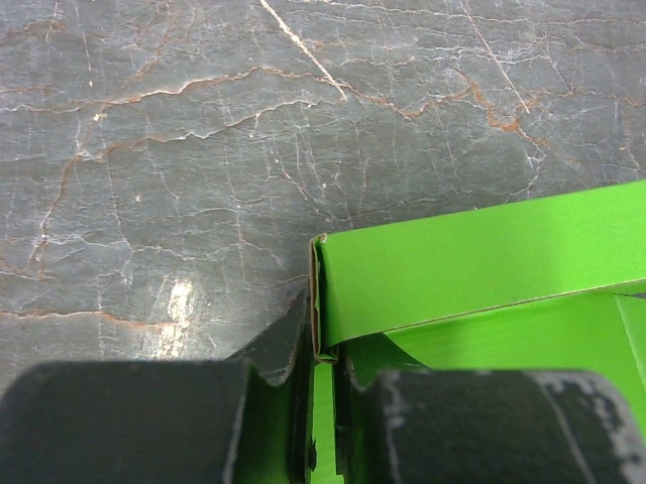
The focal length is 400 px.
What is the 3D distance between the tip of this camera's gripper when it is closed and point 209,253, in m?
0.048

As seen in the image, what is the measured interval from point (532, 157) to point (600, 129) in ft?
0.138

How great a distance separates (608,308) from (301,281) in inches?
5.15

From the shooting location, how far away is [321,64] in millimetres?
175

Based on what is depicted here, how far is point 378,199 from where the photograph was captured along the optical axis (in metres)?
0.170

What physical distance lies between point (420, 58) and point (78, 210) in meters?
0.160

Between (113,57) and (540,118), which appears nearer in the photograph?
(113,57)

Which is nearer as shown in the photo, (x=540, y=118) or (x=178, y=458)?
(x=178, y=458)

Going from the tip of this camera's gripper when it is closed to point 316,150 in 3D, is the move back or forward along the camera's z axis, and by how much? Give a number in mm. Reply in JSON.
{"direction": "forward", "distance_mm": 19}

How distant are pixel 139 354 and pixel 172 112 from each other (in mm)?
96

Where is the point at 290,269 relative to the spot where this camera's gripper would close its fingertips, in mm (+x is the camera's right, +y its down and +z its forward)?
(-13, -9, 10)

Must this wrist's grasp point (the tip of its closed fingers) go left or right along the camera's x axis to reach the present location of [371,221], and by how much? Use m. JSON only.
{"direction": "right", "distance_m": 0.020}

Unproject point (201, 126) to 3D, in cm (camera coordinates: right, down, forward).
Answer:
(-5.3, -4.8, 16.2)

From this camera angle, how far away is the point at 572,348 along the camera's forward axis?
162 mm

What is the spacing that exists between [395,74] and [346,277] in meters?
0.127

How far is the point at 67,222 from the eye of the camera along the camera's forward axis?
0.149m

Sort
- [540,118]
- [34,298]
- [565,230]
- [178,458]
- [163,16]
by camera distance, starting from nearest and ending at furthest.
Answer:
1. [178,458]
2. [565,230]
3. [34,298]
4. [163,16]
5. [540,118]

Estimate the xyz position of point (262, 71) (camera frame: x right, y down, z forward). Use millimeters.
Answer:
(-29, -74, 170)

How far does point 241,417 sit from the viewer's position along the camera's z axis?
45mm

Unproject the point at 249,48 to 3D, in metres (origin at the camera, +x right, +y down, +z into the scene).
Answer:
(-0.034, -0.084, 0.170)

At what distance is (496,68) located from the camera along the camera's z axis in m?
0.189

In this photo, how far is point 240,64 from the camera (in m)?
0.169

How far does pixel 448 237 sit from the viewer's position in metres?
0.086

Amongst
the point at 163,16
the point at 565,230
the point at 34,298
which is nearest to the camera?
the point at 565,230

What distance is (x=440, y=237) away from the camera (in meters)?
0.086

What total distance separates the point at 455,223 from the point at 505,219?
0.035 feet
